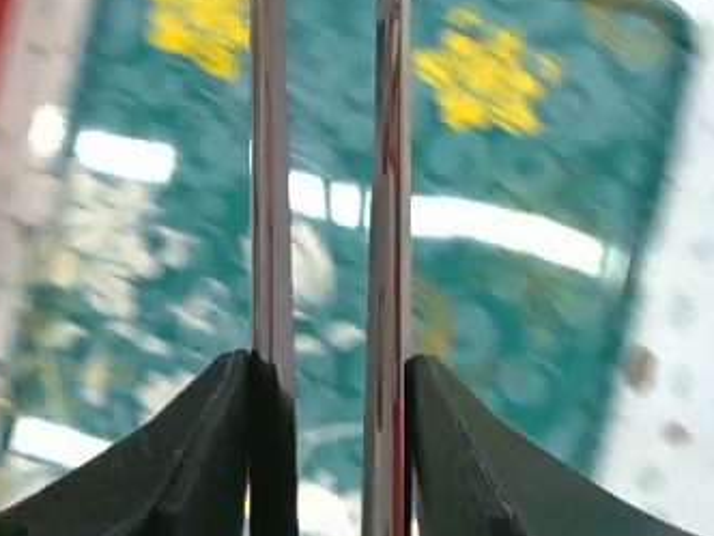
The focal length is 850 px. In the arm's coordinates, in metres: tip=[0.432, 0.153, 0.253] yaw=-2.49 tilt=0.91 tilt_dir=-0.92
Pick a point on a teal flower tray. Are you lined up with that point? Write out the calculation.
Teal flower tray: pixel (551, 76)
Going straight down, the gripper lands at: (338, 331)
Gap right in the image ≈ 0.096 m
Gap up in the image ≈ 0.114 m
Image right, in the arm's axes = (cos(yaw), sin(yaw)) = (cos(-2.49), sin(-2.49)) = (-0.795, -0.606)
Image up, in the arm's axes = (-sin(yaw), cos(yaw)) = (0.606, -0.795)
Move = gap right * image right + gap up * image up = 0.096 * (-0.795, -0.606) + 0.114 * (0.606, -0.795) = (-0.007, -0.149) m
Goal = tip + move = (0.432, 0.153) + (-0.007, -0.149) = (0.425, 0.004) m
Distance to move = sqrt((-0.007)^2 + (-0.149)^2) = 0.149 m
Lined up (within 0.02 m)? 0.149 >= 0.02, so no
